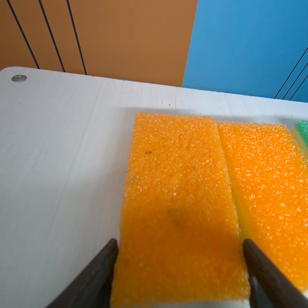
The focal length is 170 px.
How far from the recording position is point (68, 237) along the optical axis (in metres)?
0.109

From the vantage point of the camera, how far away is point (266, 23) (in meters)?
0.325

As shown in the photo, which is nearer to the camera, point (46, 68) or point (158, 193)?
point (158, 193)

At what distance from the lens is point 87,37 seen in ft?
1.011

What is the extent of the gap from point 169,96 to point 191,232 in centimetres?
14.4

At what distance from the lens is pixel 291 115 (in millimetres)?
187

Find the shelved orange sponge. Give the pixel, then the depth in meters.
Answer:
[174,173], 0.110 meters

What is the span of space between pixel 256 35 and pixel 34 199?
1.511 feet

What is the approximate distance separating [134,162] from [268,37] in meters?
0.438

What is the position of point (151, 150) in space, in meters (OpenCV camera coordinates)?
(-0.001, -0.002, 0.121)

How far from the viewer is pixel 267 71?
0.416 metres

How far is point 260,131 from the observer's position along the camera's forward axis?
137 millimetres

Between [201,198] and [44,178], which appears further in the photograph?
[44,178]

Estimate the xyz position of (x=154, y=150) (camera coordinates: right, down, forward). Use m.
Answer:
(0.001, -0.002, 0.121)

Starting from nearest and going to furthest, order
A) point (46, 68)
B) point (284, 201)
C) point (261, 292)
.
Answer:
point (261, 292) < point (284, 201) < point (46, 68)

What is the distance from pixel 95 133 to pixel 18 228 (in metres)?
0.077

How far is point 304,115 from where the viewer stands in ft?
0.618

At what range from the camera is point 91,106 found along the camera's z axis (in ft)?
0.574
